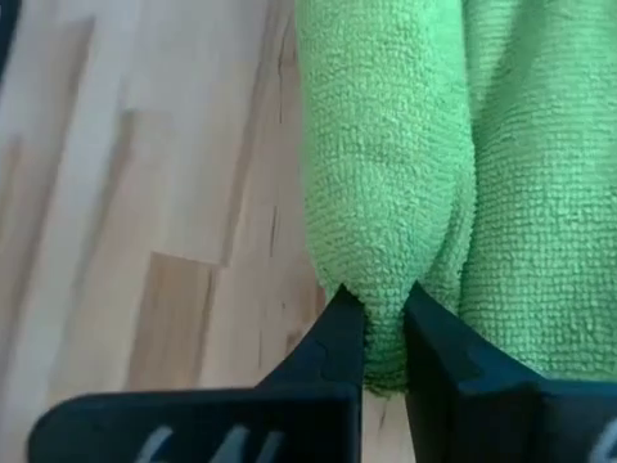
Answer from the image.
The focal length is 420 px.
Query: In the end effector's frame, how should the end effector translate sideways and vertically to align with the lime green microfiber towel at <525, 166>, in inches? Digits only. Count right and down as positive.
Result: (1.5, -1.3)
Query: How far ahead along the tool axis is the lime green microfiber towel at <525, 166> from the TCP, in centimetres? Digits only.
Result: 1.2
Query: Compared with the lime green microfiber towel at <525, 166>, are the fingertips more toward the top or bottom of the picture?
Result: bottom
